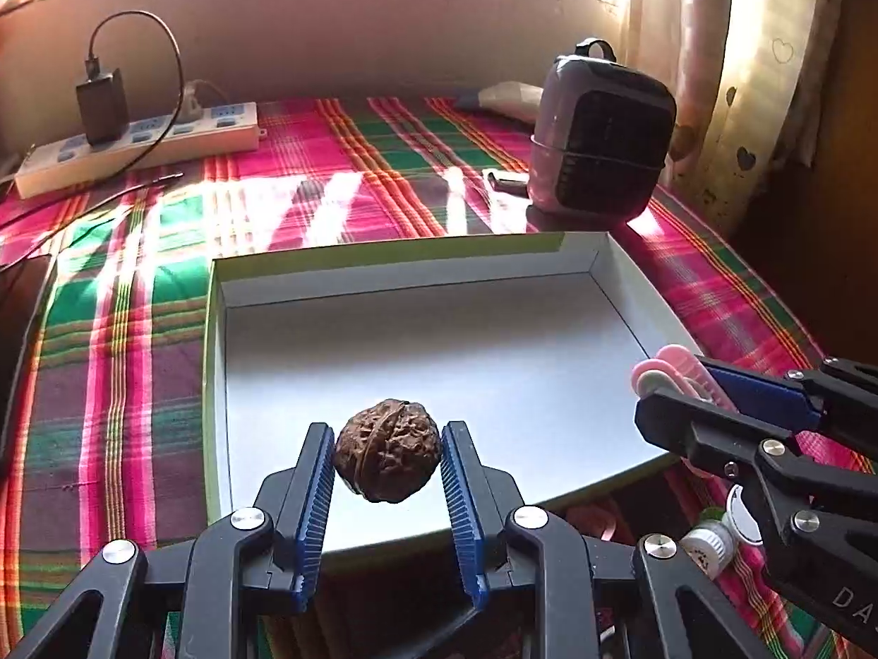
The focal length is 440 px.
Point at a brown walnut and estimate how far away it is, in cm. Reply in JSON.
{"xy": [387, 460], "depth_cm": 10.6}
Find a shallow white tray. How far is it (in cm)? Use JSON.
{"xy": [437, 339], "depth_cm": 22.8}
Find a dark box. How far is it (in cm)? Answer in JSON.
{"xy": [430, 643], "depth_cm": 10.9}
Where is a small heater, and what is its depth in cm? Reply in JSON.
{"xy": [599, 141], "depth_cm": 27.3}
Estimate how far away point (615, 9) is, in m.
0.50
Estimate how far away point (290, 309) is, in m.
0.23
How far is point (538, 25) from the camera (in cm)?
50.4
